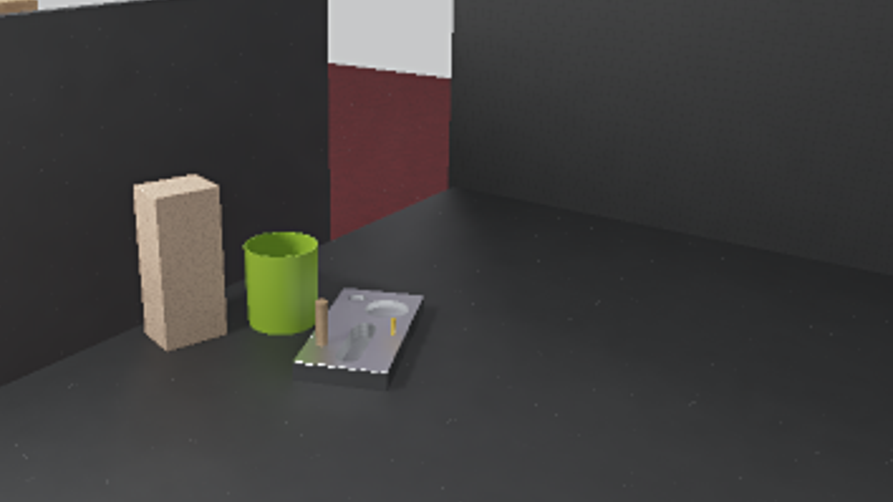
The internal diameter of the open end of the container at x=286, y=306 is 78 millimetres.
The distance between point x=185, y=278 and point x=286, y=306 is 114 millimetres.
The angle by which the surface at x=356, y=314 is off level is 5 deg.
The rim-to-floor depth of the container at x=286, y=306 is 89 millimetres.
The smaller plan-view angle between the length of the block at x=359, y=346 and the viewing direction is 9 deg.
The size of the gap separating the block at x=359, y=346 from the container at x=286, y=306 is 16 millimetres.
